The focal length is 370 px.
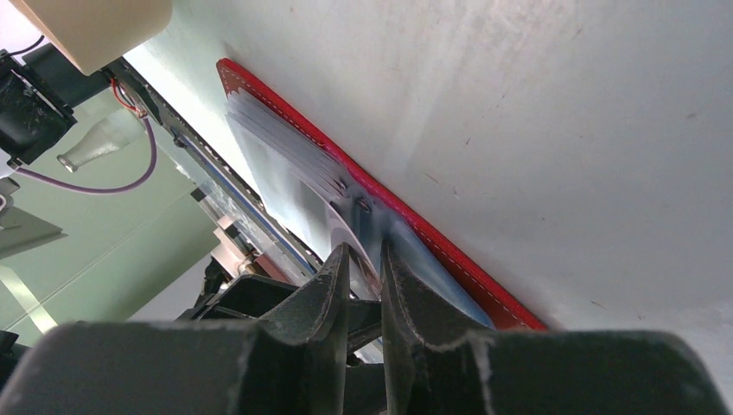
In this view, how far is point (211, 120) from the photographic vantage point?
26.0 cm

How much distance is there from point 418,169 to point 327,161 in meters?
0.043

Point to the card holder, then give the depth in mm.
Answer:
(406, 226), 124 mm

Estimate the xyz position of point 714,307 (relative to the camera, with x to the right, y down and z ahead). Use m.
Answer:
(0.058, 0.017, 0.062)

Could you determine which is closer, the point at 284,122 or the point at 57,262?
the point at 284,122

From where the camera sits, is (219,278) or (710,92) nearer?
(710,92)

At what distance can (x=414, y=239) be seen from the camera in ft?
0.405

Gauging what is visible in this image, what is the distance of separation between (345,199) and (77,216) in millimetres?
1636

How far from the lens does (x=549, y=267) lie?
8.8 centimetres

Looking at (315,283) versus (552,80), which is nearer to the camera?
(552,80)

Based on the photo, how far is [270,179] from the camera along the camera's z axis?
173mm

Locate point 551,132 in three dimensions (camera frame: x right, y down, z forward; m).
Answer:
(0.030, -0.013, 0.062)

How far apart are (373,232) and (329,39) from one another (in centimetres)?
6.7

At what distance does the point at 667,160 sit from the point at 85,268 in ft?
6.396

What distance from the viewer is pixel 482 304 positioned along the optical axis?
118 mm

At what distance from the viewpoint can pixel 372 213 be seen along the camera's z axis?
5.13 inches

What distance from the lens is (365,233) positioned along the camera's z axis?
134 mm

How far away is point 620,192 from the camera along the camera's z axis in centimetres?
6.0
